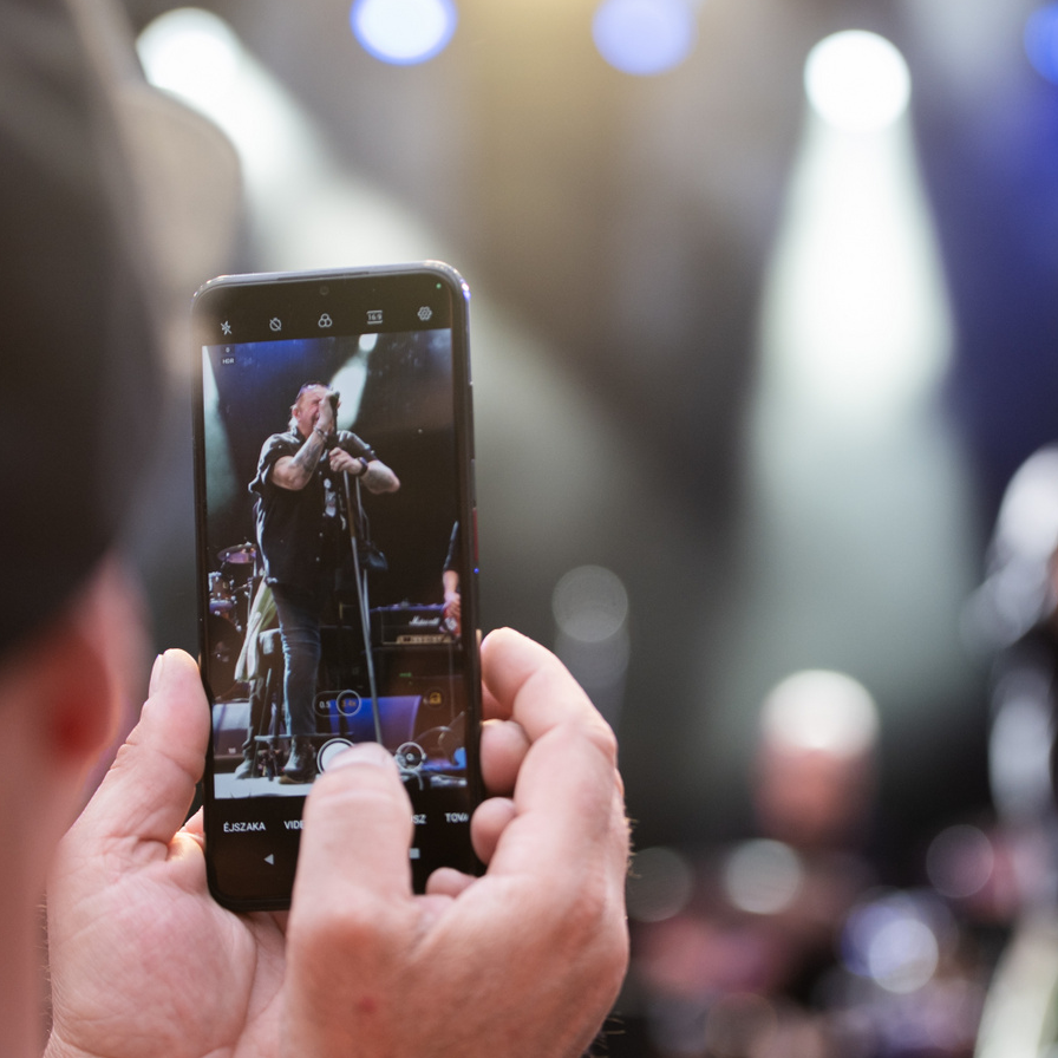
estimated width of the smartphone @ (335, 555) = 7 cm
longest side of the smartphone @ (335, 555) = 15 cm
